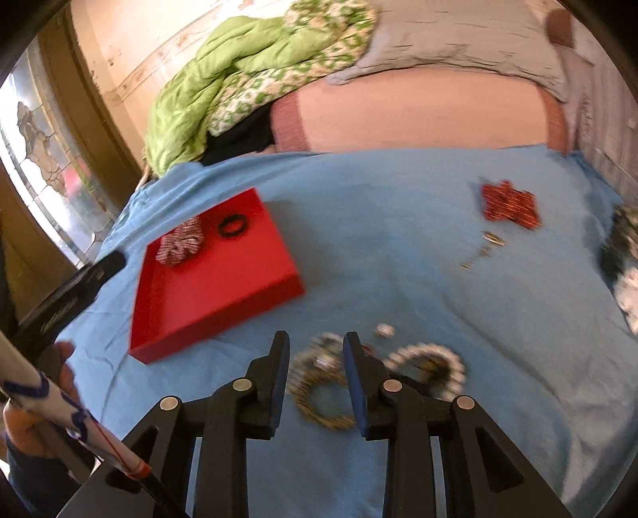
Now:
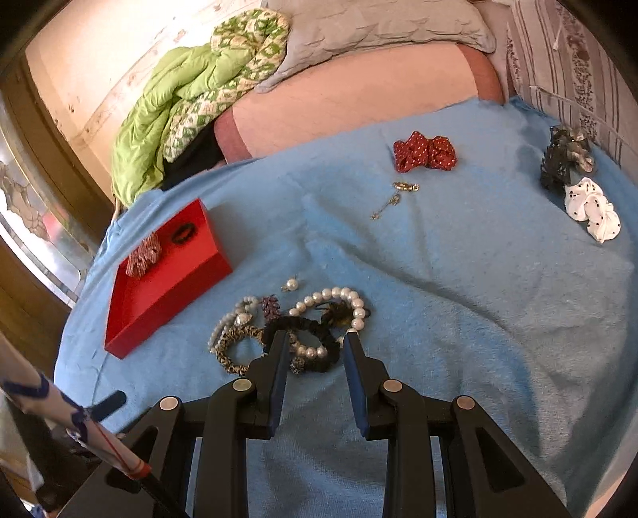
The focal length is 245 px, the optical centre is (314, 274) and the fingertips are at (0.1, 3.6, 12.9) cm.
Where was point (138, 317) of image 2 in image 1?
[181, 328]
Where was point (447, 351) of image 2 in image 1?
[522, 420]
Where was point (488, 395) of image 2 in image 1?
[539, 456]
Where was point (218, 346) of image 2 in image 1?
[296, 389]
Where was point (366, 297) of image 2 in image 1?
[464, 360]
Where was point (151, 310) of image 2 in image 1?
[198, 323]
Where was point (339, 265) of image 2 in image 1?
[437, 318]
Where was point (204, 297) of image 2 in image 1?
[267, 317]
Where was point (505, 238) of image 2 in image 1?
[571, 318]
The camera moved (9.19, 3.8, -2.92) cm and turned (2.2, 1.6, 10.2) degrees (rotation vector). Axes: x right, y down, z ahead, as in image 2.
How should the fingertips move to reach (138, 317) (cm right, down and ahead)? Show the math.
Match in image 1: (181, 328)
Lens distortion: large, but it has little effect on this depth
With the camera's turn undone = (181, 328) rotated by (-2.2, -1.6, -10.2) degrees = (183, 363)
Parallax in y = 363 - 317 = 46 px
Pixels from centre = 363 - 274 = 89 px
Depth = (focal length × move down - pixels from centre × move ahead) / parallax = (245 × 3.8 - 89 × (-2.92)) / 46 = (931 - (-259.88)) / 46 = 1190.88 / 46 = 25.9 cm
Right of the camera ≈ -23.2 cm
Down from the camera ≈ 5.7 cm
From the fingertips = (right, down, depth) - fingertips = (-23.2, 5.7, 25.9) - (0.1, 3.6, 12.9) = (-23.3, 2.1, 13.0) cm
Is that point where the fingertips would close? no
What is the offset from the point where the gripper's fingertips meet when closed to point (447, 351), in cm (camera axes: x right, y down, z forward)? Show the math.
Match in image 1: (522, 420)
Lens distortion: too large to triangulate
Depth ≈ 14.8 cm
Right of the camera ≈ 9.4 cm
Down from the camera ≈ 5.4 cm
From the fingertips = (right, down, depth) - fingertips = (9.4, 5.4, 14.8) - (0.1, 3.6, 12.9) = (9.3, 1.8, 1.9) cm
Is that point where the fingertips would close? no
